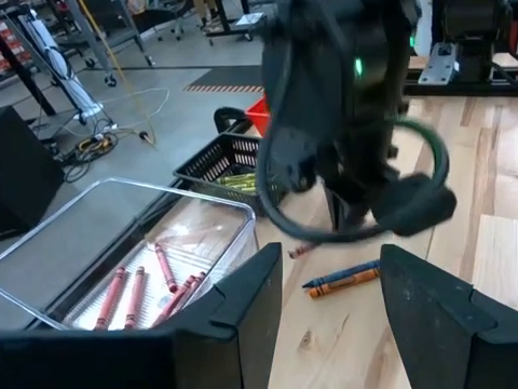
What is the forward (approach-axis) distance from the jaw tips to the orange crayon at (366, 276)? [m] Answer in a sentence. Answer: The axial distance from the jaws to the orange crayon at (366, 276) is 0.207 m.
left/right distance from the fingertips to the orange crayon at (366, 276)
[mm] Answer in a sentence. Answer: I need to move sideways to line up with the orange crayon at (366, 276), and the move is 55 mm right.
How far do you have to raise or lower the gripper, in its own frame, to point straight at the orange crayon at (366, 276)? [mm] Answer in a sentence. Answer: The up/down offset of the orange crayon at (366, 276) from the tool axis, in the end effector's frame, is 139 mm down.
